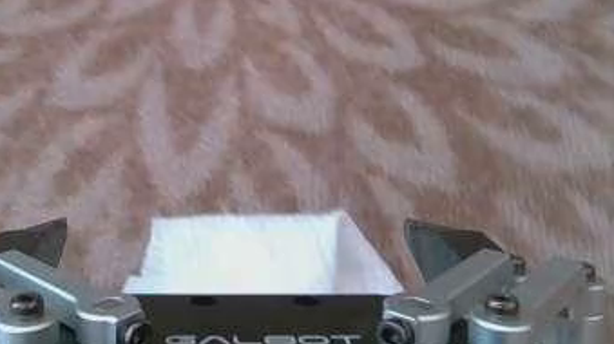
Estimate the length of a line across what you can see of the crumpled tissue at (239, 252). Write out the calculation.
True span ≈ 8.4 cm
Opposite edges: (145, 252), (377, 252)
Span in pixels = 377 - 145 = 232 px
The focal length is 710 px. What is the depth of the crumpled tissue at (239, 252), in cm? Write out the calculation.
Distance = focal length × true span / span in pixels = 710 × 8.4 / 232 = 25.7 cm
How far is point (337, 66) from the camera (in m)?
0.312
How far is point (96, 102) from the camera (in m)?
0.301
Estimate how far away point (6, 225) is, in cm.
26.9
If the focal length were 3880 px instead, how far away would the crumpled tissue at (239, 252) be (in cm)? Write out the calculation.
Distance = focal length × true span / span in pixels = 3880 × 8.4 / 232 = 140.5 cm
